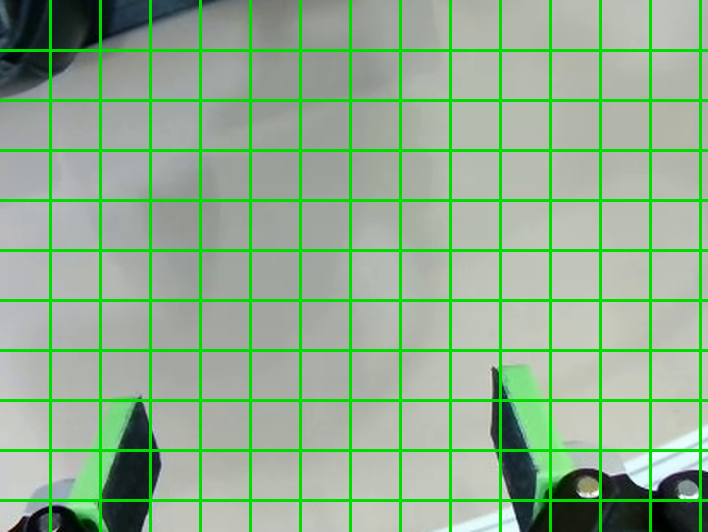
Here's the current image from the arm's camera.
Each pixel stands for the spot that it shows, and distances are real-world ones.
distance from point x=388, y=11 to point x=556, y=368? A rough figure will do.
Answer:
Roughly 10 in
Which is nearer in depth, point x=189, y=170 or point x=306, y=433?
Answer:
Point x=189, y=170
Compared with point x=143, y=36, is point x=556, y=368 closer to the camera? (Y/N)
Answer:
N
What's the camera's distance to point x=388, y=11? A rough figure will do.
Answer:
Roughly 13 in
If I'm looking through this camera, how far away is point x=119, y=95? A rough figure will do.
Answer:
Roughly 13 in
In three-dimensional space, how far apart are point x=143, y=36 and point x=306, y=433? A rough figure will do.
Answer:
Roughly 11 in
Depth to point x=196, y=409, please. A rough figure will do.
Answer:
Roughly 15 in
